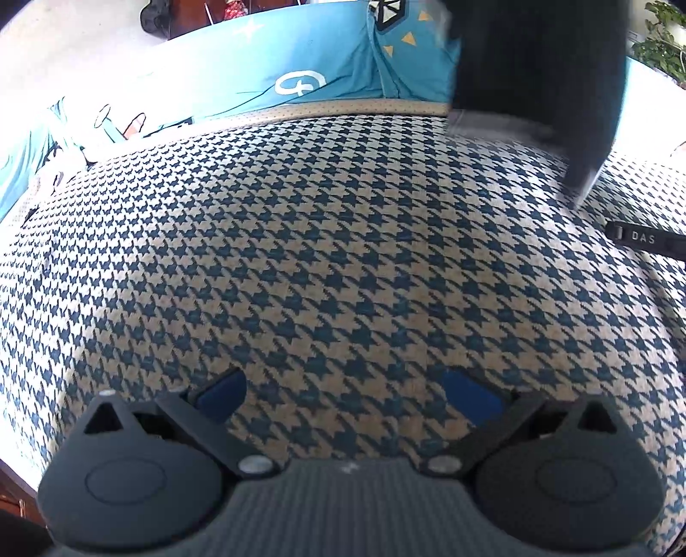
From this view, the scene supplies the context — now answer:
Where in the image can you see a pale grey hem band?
(497, 126)

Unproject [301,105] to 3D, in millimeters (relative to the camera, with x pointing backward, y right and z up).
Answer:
(-401, -71, 276)

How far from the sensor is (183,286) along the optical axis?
23.6cm

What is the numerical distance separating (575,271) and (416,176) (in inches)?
6.72

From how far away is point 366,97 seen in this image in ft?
1.29

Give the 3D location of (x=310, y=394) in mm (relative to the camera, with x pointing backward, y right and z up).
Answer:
(-177, -23, -57)

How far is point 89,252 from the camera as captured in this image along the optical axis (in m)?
0.28

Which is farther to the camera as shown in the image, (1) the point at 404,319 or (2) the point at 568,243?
(2) the point at 568,243

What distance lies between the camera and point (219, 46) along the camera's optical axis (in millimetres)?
355

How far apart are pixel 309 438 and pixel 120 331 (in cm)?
18.0

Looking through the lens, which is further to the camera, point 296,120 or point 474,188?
point 296,120

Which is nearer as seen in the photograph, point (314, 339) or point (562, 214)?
point (314, 339)

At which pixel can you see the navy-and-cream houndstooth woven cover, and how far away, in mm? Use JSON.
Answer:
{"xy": [325, 266], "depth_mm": 236}

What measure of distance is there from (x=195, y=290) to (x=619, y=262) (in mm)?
373

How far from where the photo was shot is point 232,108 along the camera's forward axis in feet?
1.37

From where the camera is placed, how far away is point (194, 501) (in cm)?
4.5

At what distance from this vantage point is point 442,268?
224 mm

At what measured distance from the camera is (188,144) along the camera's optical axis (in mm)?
395

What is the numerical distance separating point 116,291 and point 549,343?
353mm
